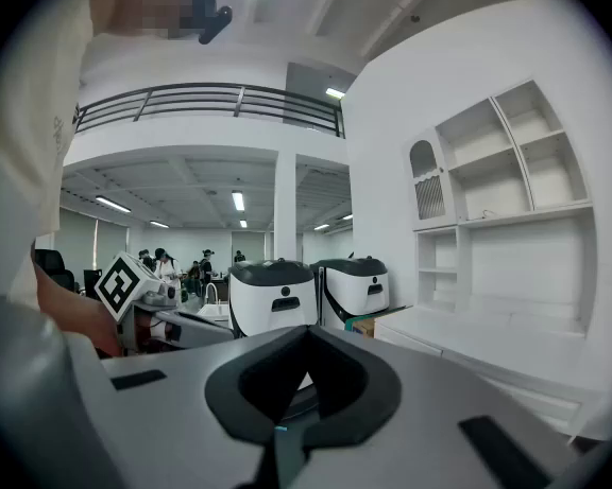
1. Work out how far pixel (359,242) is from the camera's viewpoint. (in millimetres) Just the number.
1886
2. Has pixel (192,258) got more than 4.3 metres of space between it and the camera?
yes
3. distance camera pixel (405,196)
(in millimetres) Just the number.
1242
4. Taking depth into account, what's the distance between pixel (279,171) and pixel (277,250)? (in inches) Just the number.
36.1
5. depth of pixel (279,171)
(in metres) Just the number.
1.775
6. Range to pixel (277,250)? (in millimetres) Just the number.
1684
